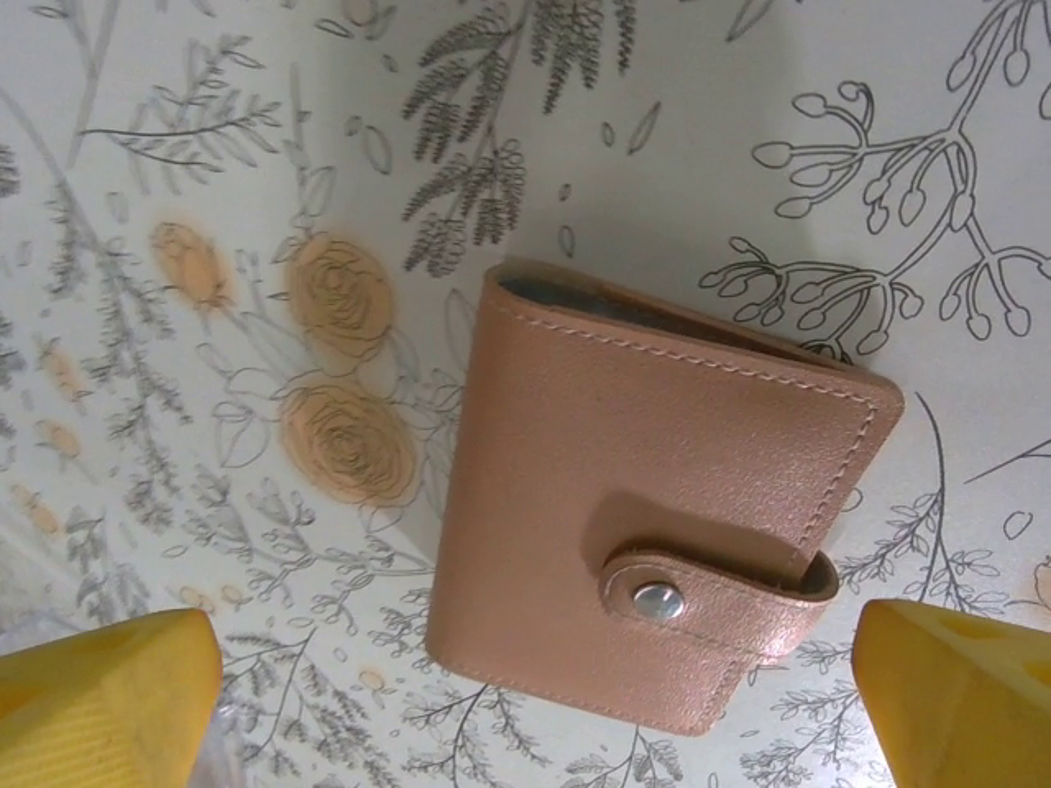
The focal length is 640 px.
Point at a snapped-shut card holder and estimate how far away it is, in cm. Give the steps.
Position in the image: (659, 463)
Edges: (457, 454), (836, 577)
Span in pixels = sqrt((836 - 457)^2 + (577 - 454)^2) = 398 px
Actual span: about 7.8 cm
Depth = focal length * actual span / span in pixels = 640 * 7.8 / 398 = 12.5 cm
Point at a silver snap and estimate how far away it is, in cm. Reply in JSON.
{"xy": [659, 600], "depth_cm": 12.4}
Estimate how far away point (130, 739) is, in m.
0.075
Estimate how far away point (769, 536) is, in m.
0.118
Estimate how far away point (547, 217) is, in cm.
12.0
